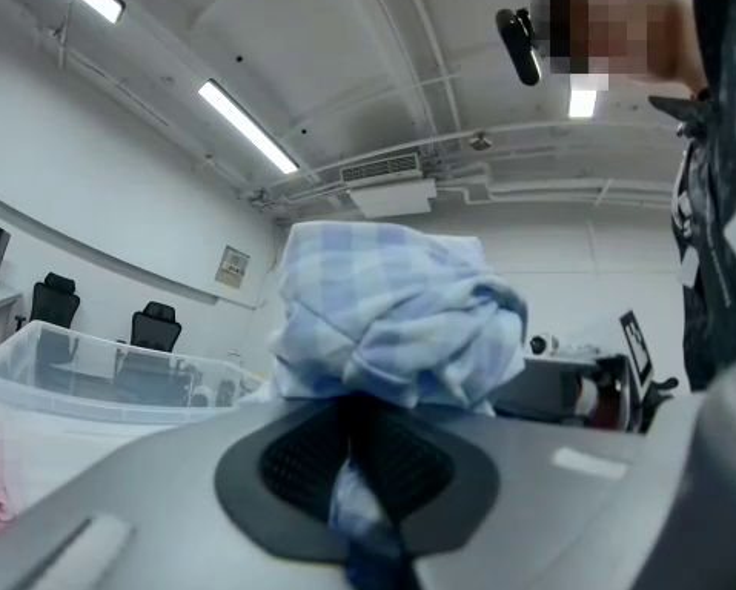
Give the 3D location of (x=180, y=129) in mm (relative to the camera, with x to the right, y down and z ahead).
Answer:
(-2028, -1787, 1685)

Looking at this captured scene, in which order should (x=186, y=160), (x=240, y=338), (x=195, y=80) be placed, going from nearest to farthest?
(x=195, y=80) → (x=186, y=160) → (x=240, y=338)

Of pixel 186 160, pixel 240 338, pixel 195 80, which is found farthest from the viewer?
pixel 240 338

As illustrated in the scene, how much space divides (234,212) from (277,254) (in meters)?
0.993

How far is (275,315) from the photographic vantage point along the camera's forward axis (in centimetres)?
321.9

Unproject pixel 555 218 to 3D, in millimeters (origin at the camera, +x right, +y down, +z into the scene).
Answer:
(2080, -783, 2126)

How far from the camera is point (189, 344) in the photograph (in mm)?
2553

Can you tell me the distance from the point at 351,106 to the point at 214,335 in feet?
10.713

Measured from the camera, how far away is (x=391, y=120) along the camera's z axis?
78.41 inches

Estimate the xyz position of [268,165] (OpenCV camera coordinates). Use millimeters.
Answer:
(-1329, -1747, 2656)

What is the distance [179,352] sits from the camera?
2418mm

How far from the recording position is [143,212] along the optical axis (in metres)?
1.819

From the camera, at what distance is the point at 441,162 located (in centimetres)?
214.4

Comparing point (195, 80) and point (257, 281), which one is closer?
point (195, 80)

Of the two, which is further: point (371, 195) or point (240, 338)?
point (240, 338)

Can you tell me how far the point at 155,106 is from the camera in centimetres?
136.5

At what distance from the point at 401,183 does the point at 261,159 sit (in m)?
1.890

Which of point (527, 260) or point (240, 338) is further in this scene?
point (240, 338)

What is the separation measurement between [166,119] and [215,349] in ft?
9.857

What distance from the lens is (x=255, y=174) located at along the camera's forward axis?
2672 mm

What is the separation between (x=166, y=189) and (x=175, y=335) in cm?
174.5

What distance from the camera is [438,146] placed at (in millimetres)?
2079

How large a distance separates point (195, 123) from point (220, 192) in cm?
100.6
